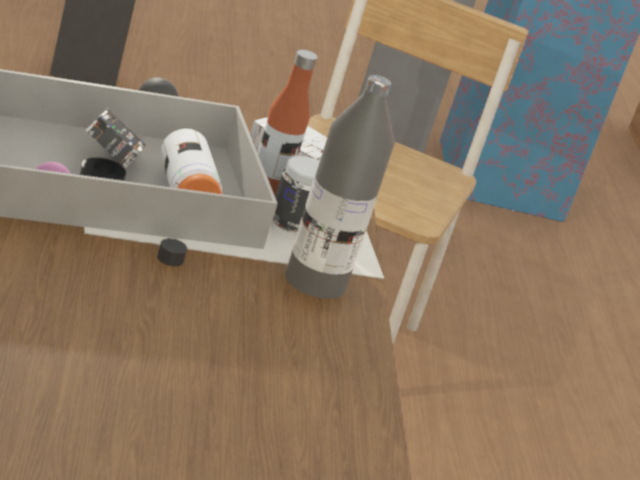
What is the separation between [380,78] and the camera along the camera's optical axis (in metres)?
2.05

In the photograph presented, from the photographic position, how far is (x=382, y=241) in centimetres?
444.3

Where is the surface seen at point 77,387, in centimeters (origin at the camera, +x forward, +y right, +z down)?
(182.0, -28.0, 17.0)

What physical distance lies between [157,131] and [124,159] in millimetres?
175

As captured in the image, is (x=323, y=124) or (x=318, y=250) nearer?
(x=318, y=250)

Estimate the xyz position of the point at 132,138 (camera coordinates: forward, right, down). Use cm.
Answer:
(230.2, -27.3, -14.8)

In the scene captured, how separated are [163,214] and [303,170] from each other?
0.22 meters

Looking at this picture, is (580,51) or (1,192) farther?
(580,51)

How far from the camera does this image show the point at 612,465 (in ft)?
12.36

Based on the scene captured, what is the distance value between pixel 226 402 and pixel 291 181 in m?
0.47

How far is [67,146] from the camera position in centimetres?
232.1

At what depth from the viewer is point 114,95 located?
237.2cm

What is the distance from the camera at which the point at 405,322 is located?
4085 mm

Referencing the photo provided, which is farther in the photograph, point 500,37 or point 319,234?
point 500,37

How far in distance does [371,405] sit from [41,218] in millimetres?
521

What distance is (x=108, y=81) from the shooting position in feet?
15.75

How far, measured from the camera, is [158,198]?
84.26 inches
